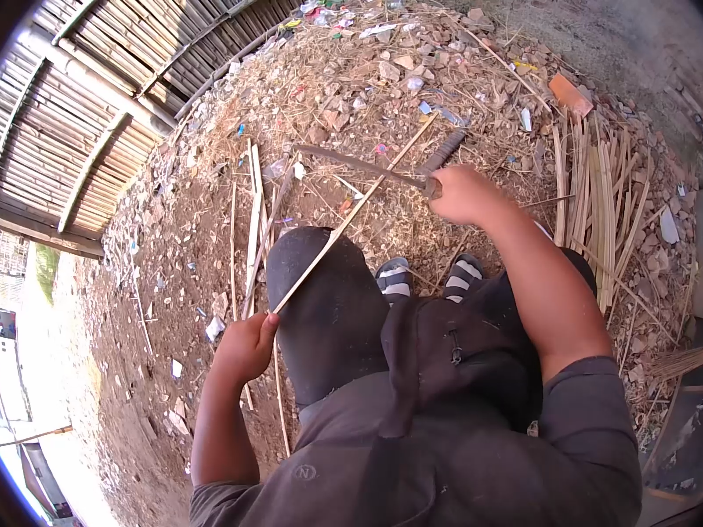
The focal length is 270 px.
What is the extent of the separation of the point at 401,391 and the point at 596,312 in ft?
0.802

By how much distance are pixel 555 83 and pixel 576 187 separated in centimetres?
44.1

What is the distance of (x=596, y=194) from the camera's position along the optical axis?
572 mm

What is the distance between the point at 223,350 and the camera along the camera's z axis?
332 mm

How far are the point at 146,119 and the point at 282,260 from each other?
1474mm

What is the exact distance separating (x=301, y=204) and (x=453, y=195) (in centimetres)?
65.9

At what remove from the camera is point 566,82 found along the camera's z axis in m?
0.582

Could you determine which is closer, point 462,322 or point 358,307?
point 462,322

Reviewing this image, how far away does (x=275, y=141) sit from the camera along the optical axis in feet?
3.311

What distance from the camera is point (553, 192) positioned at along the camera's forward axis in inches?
27.63

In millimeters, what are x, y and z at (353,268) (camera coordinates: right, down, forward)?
(3, 8, 431)

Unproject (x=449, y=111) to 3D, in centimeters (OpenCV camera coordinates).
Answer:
(34.9, -55.3, 82.0)

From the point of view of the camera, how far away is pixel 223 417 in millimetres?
294

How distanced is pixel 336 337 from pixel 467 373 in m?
0.217

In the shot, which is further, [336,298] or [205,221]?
[205,221]

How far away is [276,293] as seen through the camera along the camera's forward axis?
1.378ft

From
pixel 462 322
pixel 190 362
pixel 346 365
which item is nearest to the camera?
pixel 462 322

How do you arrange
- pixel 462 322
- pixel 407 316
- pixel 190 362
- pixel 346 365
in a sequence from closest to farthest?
pixel 462 322, pixel 407 316, pixel 346 365, pixel 190 362

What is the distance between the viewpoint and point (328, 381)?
0.406 metres

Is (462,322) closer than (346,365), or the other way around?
(462,322)

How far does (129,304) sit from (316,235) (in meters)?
1.396

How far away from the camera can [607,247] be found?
54.3 centimetres

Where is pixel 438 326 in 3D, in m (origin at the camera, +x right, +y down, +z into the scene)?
(0.103, 0.076, 0.308)
